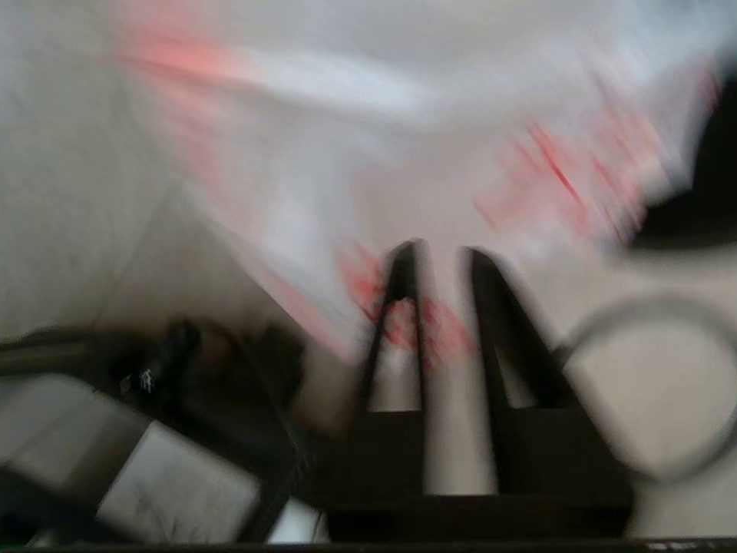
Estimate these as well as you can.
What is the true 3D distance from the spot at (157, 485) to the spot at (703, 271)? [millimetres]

~569 mm

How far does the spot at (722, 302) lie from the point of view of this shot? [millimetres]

~527 mm

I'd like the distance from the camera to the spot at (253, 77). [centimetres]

~50.8 cm

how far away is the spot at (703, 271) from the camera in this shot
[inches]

~20.6 in

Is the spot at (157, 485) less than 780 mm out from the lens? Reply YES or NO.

YES

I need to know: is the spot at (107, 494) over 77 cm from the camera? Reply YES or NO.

NO

